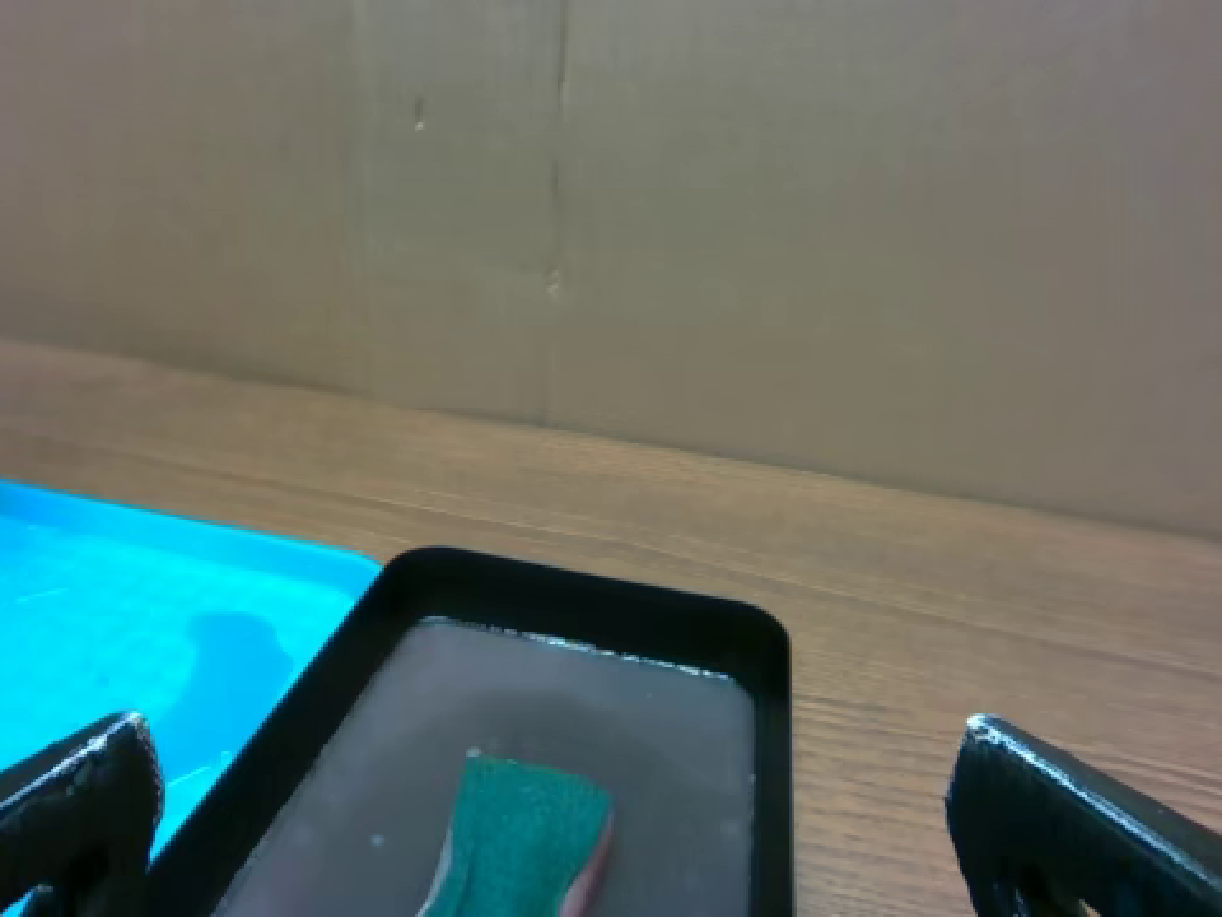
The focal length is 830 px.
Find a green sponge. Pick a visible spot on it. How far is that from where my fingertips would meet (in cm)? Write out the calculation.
Where the fingertips would meet: at (548, 758), depth ≈ 9.5 cm
Green sponge: at (533, 818), depth ≈ 28.8 cm
Forward = object depth - fingertip depth = 28.8 - 9.5 = 19.3 cm
Right of the fingertips ≈ -0.6 cm
Down from the fingertips ≈ 9.2 cm
Total distance = sqrt(forward^2 + right^2 + down^2) = sqrt(19.3^2 + (-0.6)^2 + 9.2^2) = 21.4 cm
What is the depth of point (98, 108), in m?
0.661
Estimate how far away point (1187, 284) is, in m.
0.495
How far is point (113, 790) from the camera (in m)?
0.086
